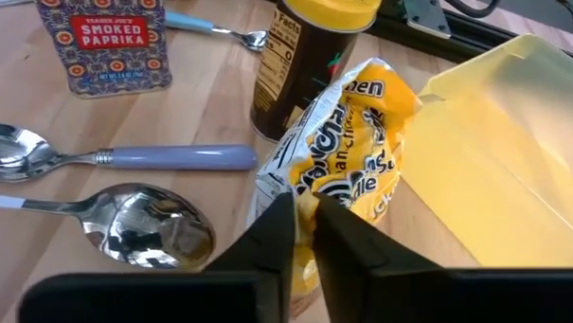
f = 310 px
Depth ordering question: the tray near [508, 151] in front of the brown jar near [308, 54] relative to the camera? True or false?
False
Depth reading at the surface at [1, 20]?
21.2 cm
How far away does the paprika tin near [104, 38] sit from the point where this was shot?
17.1 cm
Distance from the surface at [121, 120] to the brown jar near [308, 54]?
12.6 cm
Distance between the paprika tin near [104, 38] and the tray near [508, 151] please
33.0 cm
